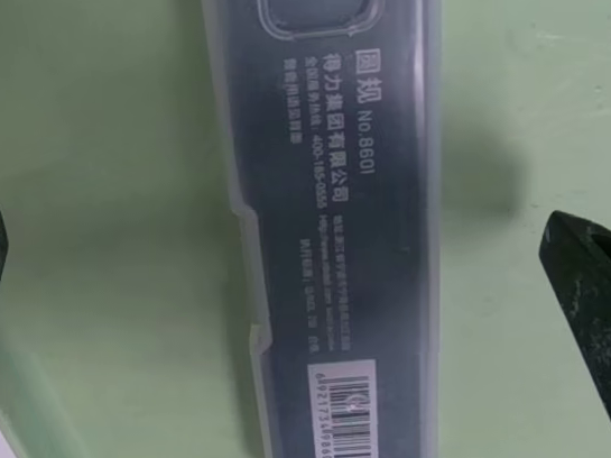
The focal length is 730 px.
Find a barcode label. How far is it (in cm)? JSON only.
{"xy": [342, 381], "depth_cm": 14.2}
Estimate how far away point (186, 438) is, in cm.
17.0
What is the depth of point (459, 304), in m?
0.148
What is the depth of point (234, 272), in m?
0.148
